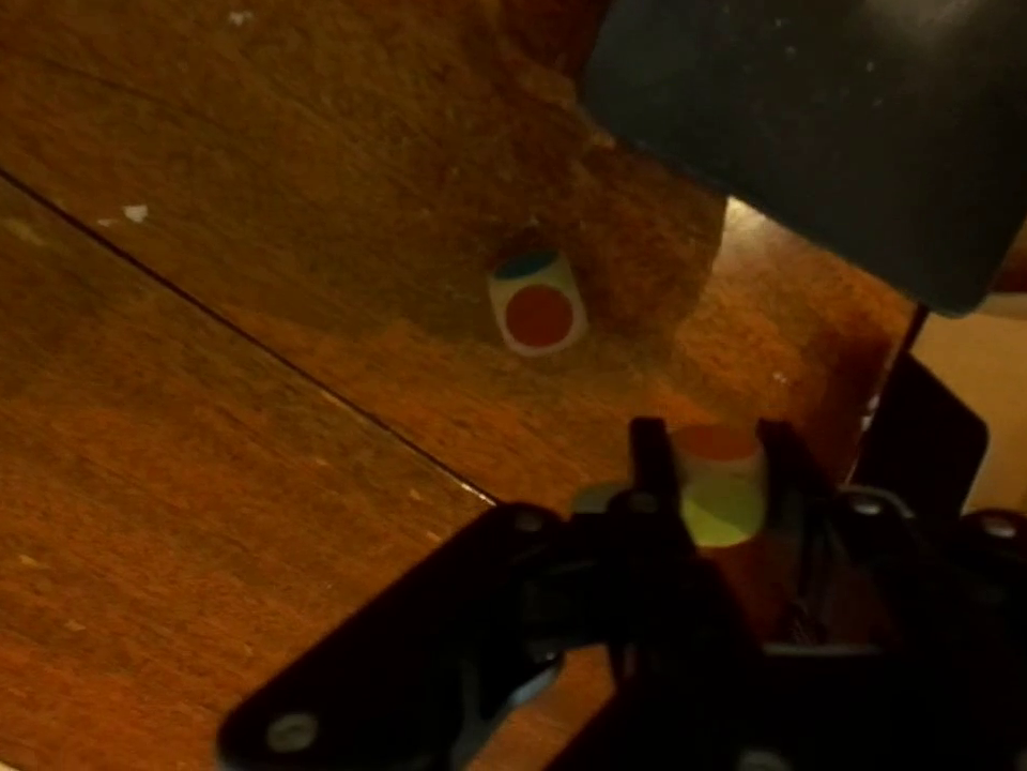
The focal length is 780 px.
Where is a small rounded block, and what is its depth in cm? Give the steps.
Position in the image: (532, 285)
Edge pixels: (520, 255), (552, 351)
Size in pixels = √((552 − 520)² + (351 − 255)²) = 101 px
Actual size ≈ 2.3 cm
Depth = focal length × actual size / size in pixels = 780 × 2.3 / 101 = 17.8 cm
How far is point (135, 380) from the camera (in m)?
0.196
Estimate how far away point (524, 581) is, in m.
0.109
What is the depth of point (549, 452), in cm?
21.8
